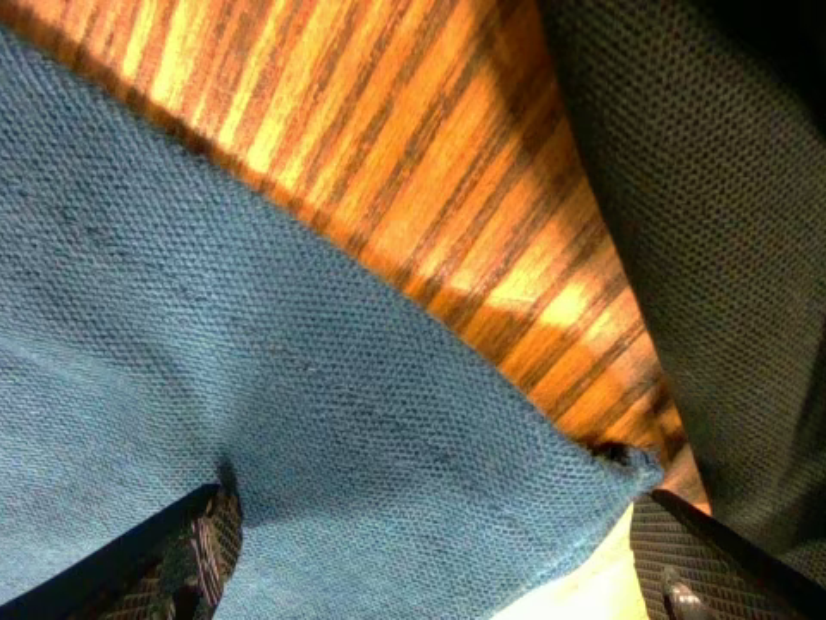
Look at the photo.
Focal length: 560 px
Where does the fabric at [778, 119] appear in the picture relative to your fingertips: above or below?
above
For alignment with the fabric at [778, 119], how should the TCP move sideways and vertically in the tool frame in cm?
3.7 right and 6.5 up
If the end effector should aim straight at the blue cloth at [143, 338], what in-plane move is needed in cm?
4.3 left and 3.3 up
